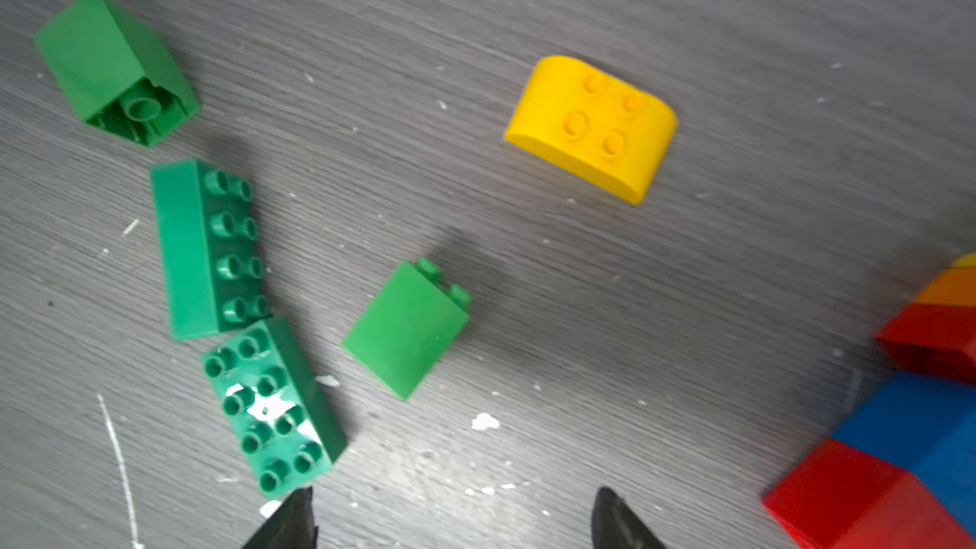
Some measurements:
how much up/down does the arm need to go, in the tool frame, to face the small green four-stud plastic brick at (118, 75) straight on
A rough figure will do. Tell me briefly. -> Roughly 3 inches up.
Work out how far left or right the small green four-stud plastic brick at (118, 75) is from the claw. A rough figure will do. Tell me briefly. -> Best guess: 5 inches to the left.
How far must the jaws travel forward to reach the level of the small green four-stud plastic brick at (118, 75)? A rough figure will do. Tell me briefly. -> Close to 4 inches.
